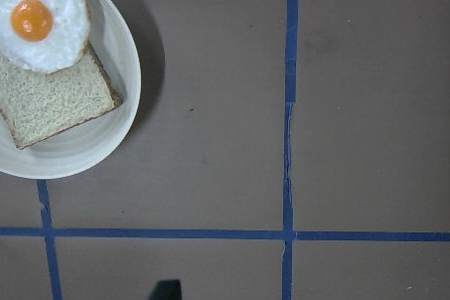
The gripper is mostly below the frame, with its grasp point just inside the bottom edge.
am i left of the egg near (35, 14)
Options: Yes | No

No

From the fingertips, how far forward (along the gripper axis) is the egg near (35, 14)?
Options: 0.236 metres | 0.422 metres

0.236 metres

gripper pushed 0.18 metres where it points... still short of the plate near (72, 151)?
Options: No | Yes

Yes

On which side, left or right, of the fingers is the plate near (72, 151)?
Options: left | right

left

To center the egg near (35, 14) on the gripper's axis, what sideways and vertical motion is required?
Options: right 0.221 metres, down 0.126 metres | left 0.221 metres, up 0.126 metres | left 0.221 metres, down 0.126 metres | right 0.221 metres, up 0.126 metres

left 0.221 metres, up 0.126 metres

